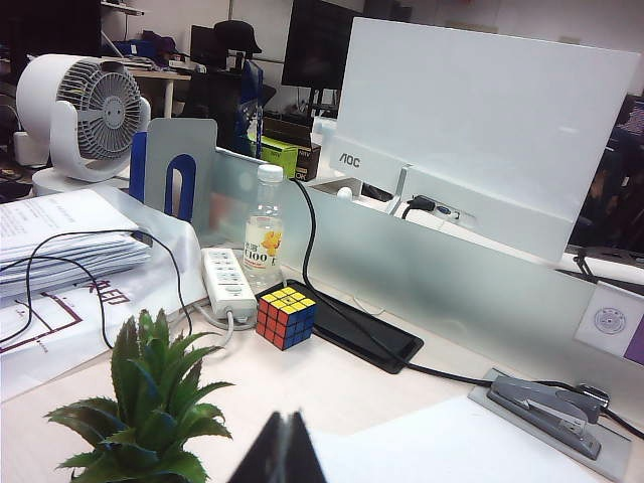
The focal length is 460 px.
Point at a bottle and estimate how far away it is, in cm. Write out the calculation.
Location: (263, 242)
Opposite edges: (261, 288), (264, 164)
Size in pixels = √((264 - 261)² + (288 - 164)²) = 124 px
Real size ≈ 20.5 cm
Depth = focal length · real size / size in pixels = 460 · 20.5 / 124 = 76.0 cm
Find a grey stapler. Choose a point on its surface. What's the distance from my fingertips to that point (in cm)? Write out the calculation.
Where the fingertips would meet: at (285, 418), depth ≈ 9.6 cm
Grey stapler: at (559, 412), depth ≈ 54.3 cm
Forward = object depth - fingertip depth = 54.3 - 9.6 = 44.7 cm
Right of the fingertips ≈ 28.3 cm
Down from the fingertips ≈ 16.6 cm
Distance = √(forward² + right² + down²) = √(44.7² + 28.3² + 16.6²) = 55.4 cm
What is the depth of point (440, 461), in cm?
48.7
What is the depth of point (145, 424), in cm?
24.0
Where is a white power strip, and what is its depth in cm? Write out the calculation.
Location: (231, 294)
Opposite edges: (206, 288), (244, 277)
Size in pixels = √((244 - 206)² + (288 - 277)²) = 40 px
Real size ≈ 6.0 cm
Depth = focal length · real size / size in pixels = 460 · 6.0 / 40 = 69.0 cm
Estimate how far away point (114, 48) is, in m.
3.637
